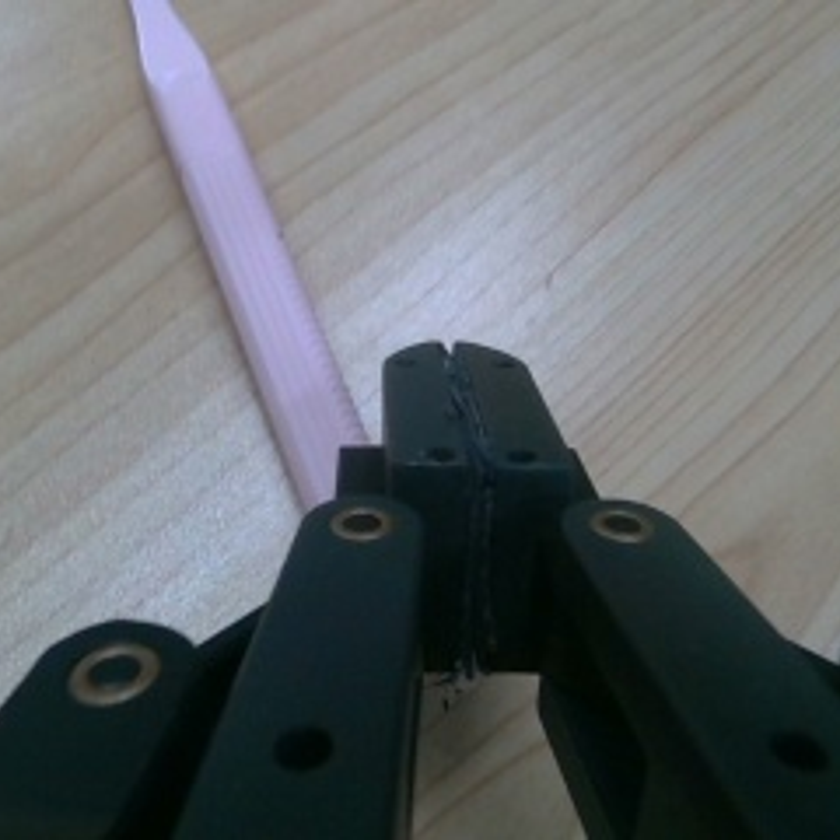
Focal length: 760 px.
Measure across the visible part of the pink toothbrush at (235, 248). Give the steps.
Physical span: about 1.2 cm
Endpoints: (212, 257), (278, 232)
Span in the image = sqrt((278 - 212)^2 + (257 - 232)^2) = 71 px
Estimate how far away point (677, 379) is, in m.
0.13
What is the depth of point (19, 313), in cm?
12.1
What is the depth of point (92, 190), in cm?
13.2
